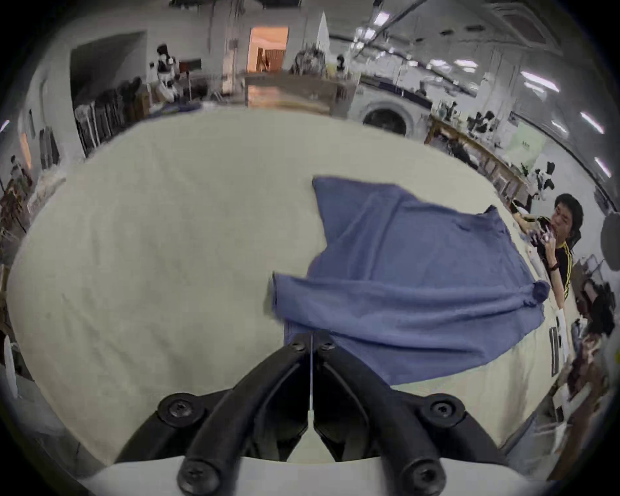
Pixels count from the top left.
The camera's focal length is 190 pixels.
The spot at pixel column 231, row 384 has a depth from the camera of 13.0 centimetres.
Looking through the camera, the spot at pixel column 380, row 114 is about 108.9 centimetres away.
Along the camera's viewing axis, the spot at pixel column 364, row 289 is 20.5 centimetres out.
Of the spot at pixel column 287, row 311 and the spot at pixel column 281, row 147, nearest the camera position is the spot at pixel column 287, row 311.
The spot at pixel column 388, row 97 sits 95.3 centimetres from the camera.
The z-distance from the camera to the spot at pixel column 343, row 231 is 26.0 centimetres.
The segment joining the spot at pixel column 281, row 147 and the spot at pixel column 287, row 311 has a length of 37.4 centimetres.
The distance from the spot at pixel column 364, row 289 to the spot at pixel column 388, row 97 is 140.6 centimetres.
